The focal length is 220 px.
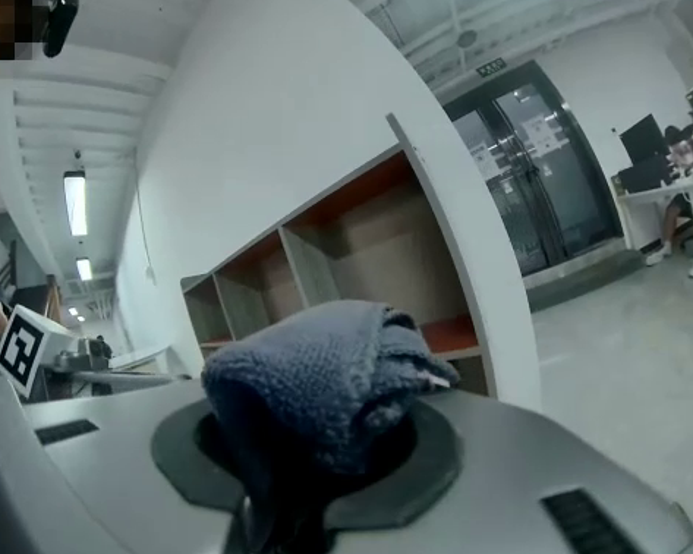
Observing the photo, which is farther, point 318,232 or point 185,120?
point 185,120

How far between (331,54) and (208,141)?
1.985 feet

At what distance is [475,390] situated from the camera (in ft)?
1.349

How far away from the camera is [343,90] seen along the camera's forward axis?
408 millimetres

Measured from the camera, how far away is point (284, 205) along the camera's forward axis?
0.554 metres

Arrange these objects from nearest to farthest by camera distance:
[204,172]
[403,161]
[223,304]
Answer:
[403,161]
[223,304]
[204,172]

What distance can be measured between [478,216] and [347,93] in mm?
382

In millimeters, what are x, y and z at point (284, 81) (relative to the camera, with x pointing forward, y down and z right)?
(473, -552, -158)

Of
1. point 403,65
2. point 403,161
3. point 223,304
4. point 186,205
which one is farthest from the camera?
point 186,205

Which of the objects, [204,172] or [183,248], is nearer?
[204,172]

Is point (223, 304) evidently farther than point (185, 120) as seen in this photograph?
No

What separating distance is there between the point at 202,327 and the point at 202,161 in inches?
26.94

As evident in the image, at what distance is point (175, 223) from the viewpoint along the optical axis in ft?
3.121

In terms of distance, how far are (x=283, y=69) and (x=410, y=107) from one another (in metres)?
0.421

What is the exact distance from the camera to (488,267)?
1.194 ft

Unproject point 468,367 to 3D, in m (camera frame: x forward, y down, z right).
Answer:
(0.413, 0.181, 0.244)

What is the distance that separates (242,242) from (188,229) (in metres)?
0.462

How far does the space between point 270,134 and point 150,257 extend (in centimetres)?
152.3

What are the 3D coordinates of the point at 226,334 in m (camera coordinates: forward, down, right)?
(0.805, 0.243, -0.476)

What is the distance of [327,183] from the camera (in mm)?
480

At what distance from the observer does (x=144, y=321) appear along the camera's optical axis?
182.4 cm

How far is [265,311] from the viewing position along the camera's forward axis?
0.661 meters

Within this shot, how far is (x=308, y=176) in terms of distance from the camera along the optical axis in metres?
0.500
